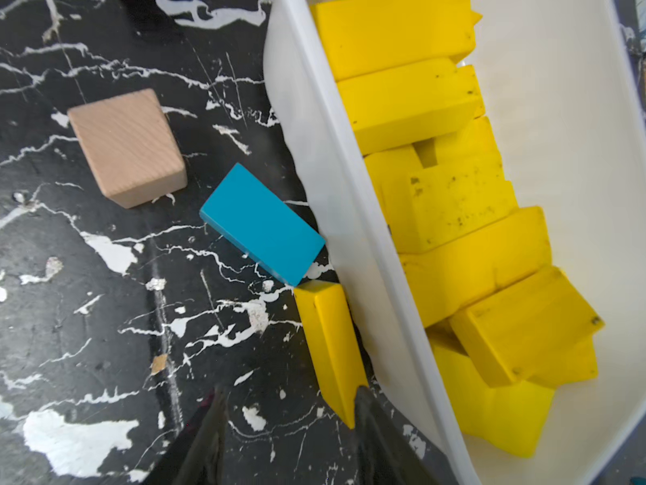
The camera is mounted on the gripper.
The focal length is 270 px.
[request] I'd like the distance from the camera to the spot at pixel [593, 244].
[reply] Around 172 mm.
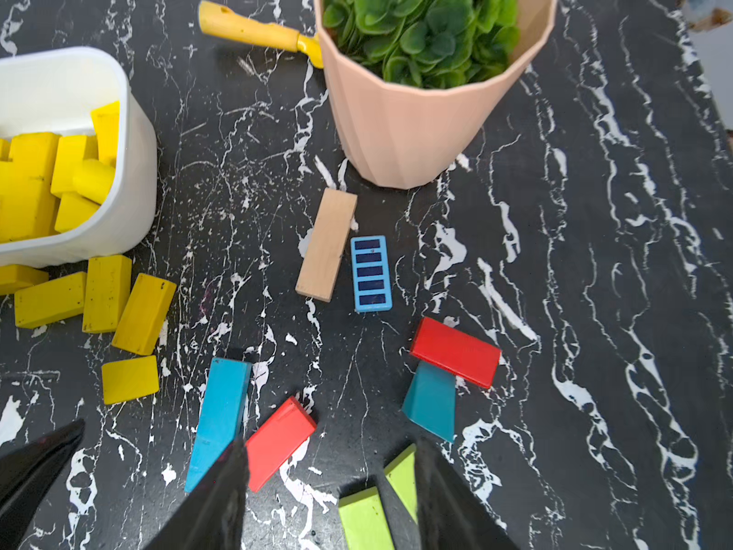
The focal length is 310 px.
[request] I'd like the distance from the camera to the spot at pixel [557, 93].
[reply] Around 320 mm.
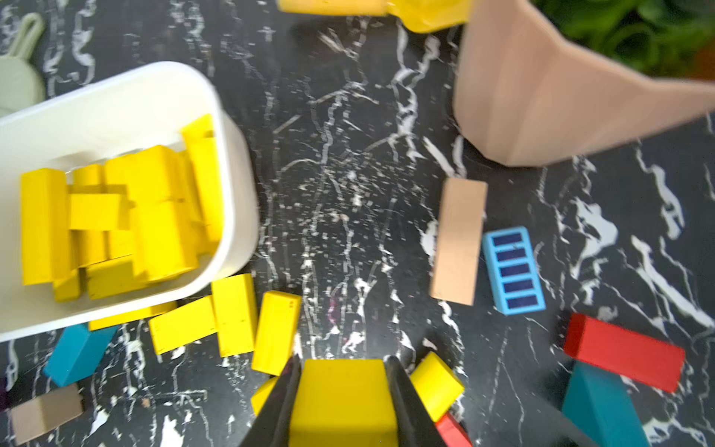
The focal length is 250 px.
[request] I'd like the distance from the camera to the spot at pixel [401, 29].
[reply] Around 233 mm.
